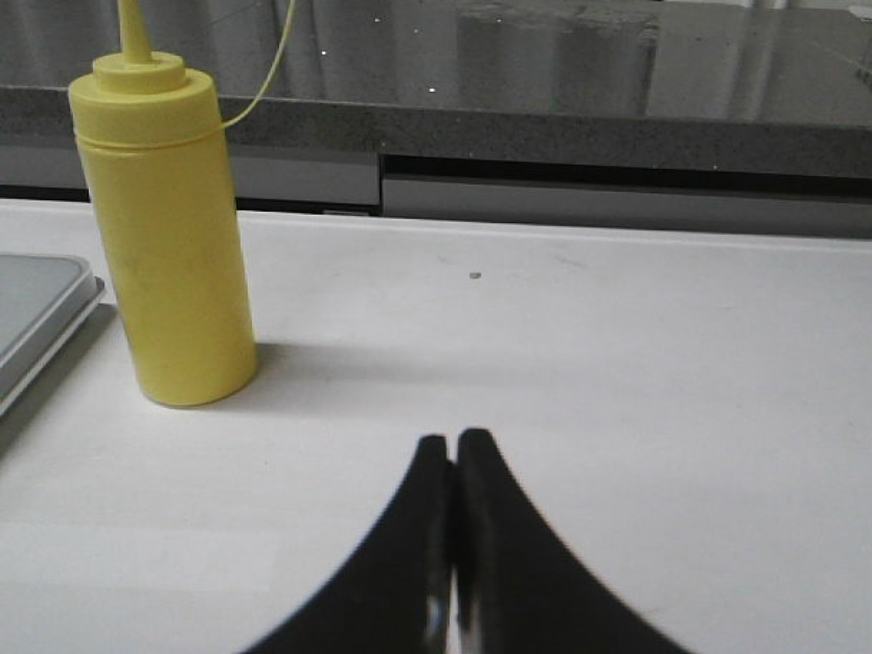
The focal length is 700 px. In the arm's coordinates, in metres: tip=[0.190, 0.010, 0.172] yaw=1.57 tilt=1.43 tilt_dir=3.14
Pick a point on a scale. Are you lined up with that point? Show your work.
Scale: at (49, 292)
Going straight down, the gripper lands: below the image
Error right in the image: about -0.230 m
Error up in the image: about 0.262 m
Image right, in the arm's axes = (cos(yaw), sin(yaw)) = (cos(1.57), sin(1.57)) = (0.001, 1.000)
Image up, in the arm's axes = (-sin(yaw), cos(yaw)) = (-1.000, 0.001)
Move = error right * image right + error up * image up = -0.230 * (0.001, 1.000) + 0.262 * (-1.000, 0.001) = (-0.262, -0.230) m
Goal = tip + move = (0.190, 0.010) + (-0.262, -0.230) = (-0.072, -0.220) m
Distance to move = sqrt((-0.262)^2 + (-0.230)^2) = 0.349 m
Lined up (within 0.02 m)? 0.349 >= 0.02, so no
